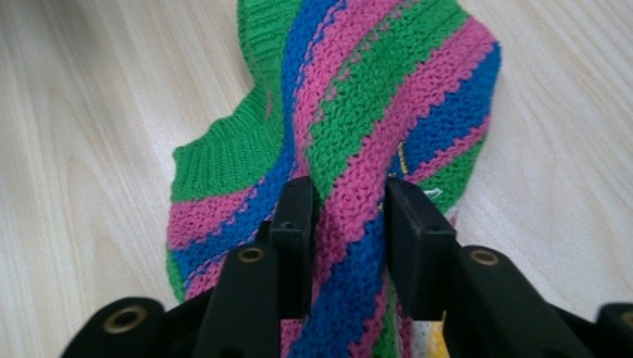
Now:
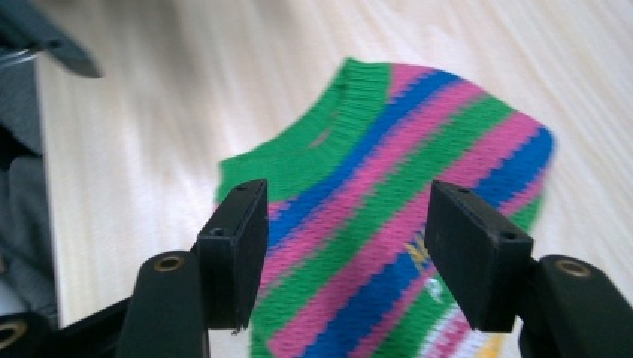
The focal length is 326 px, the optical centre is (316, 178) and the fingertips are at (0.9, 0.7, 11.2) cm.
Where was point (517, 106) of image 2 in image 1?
[471, 11]
